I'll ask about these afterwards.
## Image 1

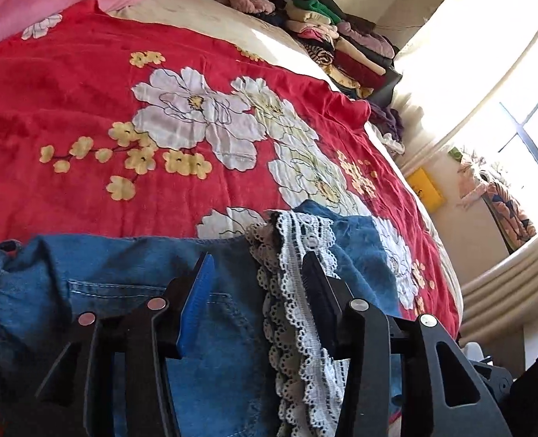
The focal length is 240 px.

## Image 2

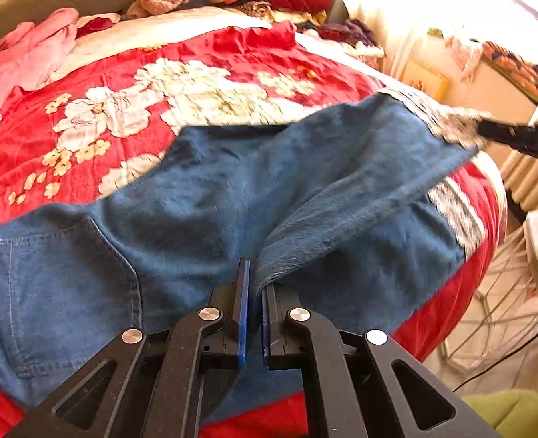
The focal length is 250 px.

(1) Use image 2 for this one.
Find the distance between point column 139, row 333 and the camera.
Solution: About 6.4 centimeters.
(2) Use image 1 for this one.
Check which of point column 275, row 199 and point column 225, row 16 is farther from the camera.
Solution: Point column 225, row 16.
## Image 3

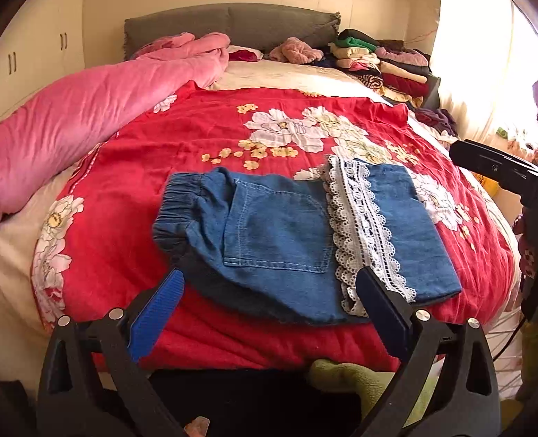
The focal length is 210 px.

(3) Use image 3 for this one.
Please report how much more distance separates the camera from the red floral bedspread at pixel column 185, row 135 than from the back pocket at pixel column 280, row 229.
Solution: About 13.3 centimeters.
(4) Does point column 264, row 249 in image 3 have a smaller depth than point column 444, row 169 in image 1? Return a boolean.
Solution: True
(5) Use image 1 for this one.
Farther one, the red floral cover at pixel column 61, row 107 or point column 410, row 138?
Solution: Point column 410, row 138.
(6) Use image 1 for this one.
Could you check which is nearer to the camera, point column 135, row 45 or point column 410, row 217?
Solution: Point column 135, row 45.
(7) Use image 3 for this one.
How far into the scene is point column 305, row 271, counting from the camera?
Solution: About 18.9 centimeters.
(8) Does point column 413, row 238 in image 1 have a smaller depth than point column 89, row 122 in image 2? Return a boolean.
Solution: False
